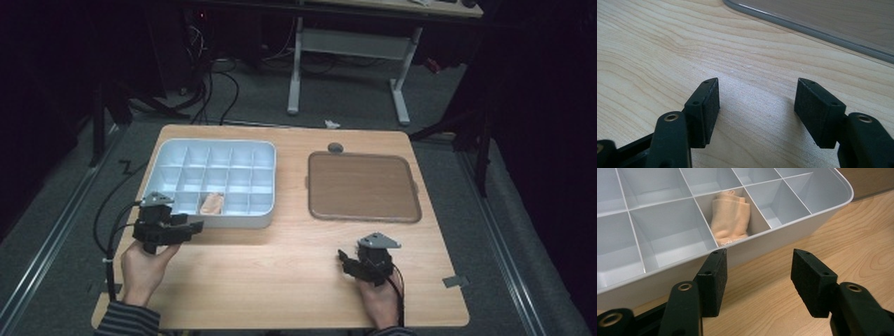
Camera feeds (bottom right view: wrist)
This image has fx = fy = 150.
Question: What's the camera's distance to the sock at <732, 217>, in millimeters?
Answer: Approx. 172 millimeters.

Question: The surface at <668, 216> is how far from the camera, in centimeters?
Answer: Approx. 16.7 centimeters.

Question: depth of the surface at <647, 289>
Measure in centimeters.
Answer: Approx. 12.2 centimeters.

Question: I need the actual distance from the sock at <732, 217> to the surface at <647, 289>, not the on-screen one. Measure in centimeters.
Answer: Approx. 10.8 centimeters.

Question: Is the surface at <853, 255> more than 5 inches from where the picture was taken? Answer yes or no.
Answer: Yes.

